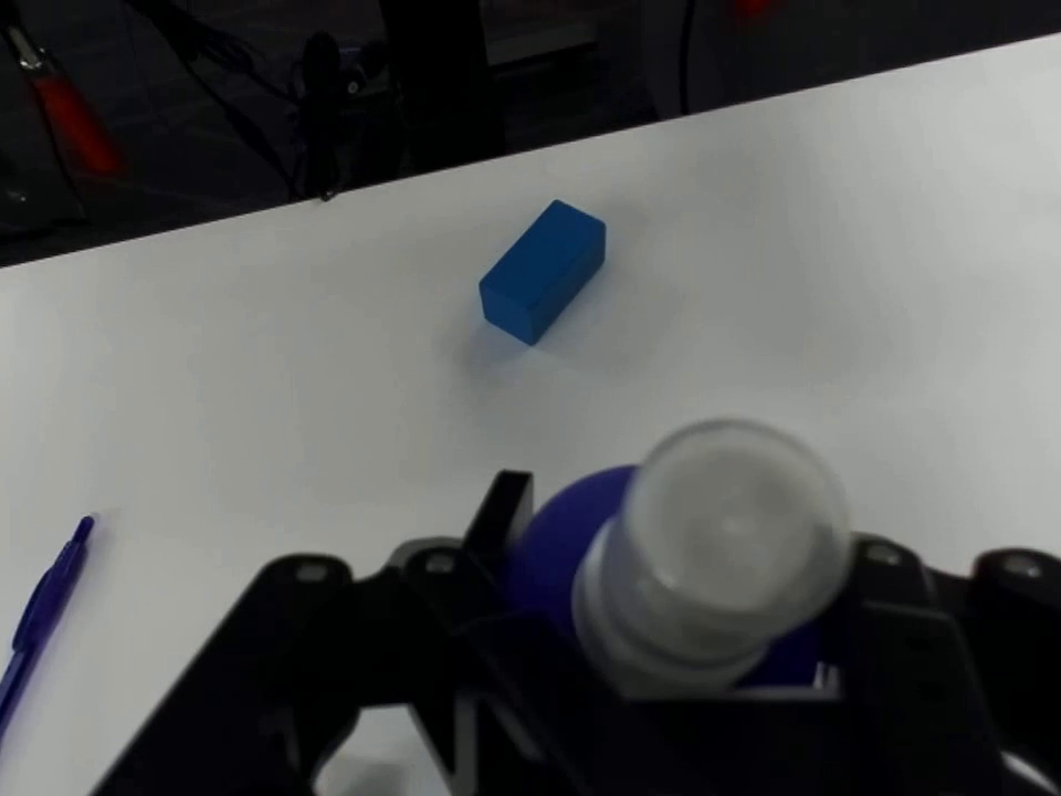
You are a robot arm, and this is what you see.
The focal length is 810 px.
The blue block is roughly thirty-eight millimetres across.
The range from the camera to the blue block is three hundred sixty-nine millimetres.
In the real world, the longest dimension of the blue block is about sixty-eight millimetres.
